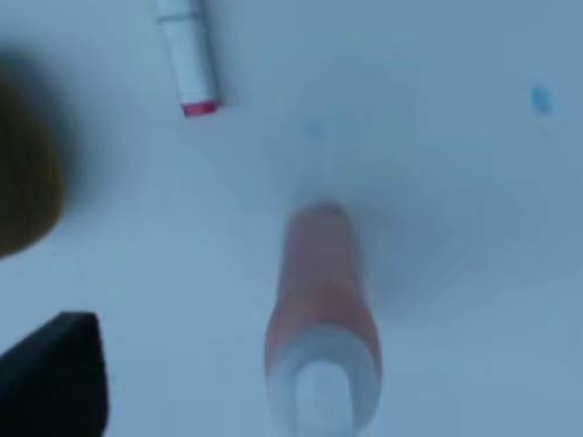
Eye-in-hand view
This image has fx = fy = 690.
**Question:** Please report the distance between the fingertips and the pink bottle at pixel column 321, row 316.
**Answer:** I estimate 2.8 inches.

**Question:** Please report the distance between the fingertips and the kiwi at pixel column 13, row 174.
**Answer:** I estimate 6.7 inches.

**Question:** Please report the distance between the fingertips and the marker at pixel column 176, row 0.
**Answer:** I estimate 6.8 inches.

